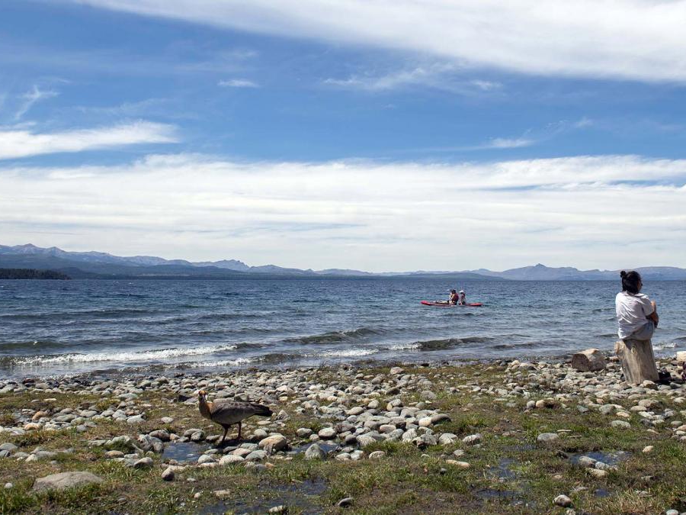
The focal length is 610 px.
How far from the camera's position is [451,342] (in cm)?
3130

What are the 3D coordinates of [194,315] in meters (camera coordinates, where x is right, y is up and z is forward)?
(-11.57, -4.57, 48.85)

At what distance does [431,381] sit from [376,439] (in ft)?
27.7

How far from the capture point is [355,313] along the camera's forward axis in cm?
5337

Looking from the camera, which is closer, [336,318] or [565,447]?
[565,447]

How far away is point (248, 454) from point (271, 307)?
5270 centimetres

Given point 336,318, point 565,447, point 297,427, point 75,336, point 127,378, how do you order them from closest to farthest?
point 565,447 → point 297,427 → point 127,378 → point 75,336 → point 336,318

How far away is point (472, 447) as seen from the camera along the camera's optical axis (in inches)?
340

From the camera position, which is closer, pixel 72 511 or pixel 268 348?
pixel 72 511

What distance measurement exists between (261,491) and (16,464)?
146 inches

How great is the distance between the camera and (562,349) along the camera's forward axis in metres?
29.0

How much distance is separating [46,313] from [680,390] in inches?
1904

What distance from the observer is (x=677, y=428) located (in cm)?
908

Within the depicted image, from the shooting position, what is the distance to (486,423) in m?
10.0

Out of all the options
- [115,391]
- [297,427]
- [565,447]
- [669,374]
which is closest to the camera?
[565,447]

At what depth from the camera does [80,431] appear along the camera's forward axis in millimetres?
10937

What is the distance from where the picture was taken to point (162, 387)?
17.8m

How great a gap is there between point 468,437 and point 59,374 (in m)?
19.3

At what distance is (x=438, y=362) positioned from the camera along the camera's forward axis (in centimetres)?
2473

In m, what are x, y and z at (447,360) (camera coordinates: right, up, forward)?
(4.36, -4.32, 25.28)

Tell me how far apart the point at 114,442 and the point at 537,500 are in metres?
6.52

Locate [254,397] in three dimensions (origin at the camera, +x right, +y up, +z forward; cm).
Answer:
(-212, -336, 1486)

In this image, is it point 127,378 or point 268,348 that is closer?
point 127,378
